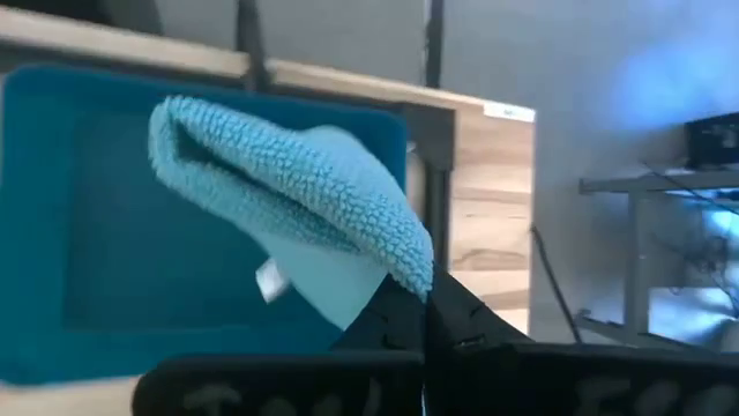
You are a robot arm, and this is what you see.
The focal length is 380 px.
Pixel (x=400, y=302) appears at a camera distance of 7.7 centimeters.
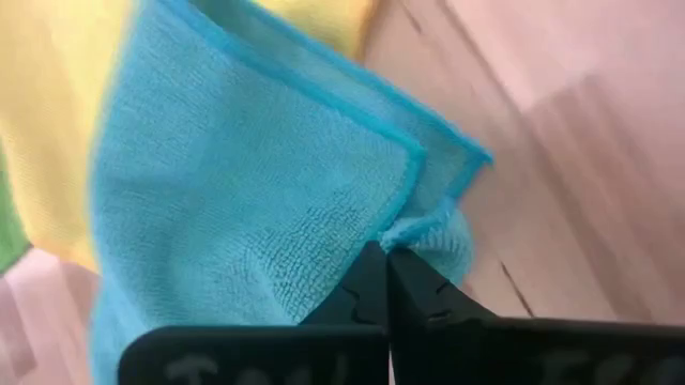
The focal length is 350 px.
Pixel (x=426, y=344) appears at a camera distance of 6.1 centimeters.
